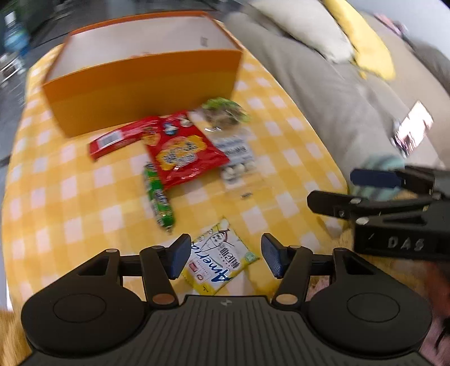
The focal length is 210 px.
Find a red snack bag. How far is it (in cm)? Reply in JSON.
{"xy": [182, 153], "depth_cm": 26.2}
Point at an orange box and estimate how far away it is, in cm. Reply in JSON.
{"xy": [128, 69], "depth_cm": 21.8}
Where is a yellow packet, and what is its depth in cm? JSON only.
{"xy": [219, 254], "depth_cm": 24.1}
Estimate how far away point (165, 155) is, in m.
0.261
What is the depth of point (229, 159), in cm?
27.3
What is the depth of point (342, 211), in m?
0.124
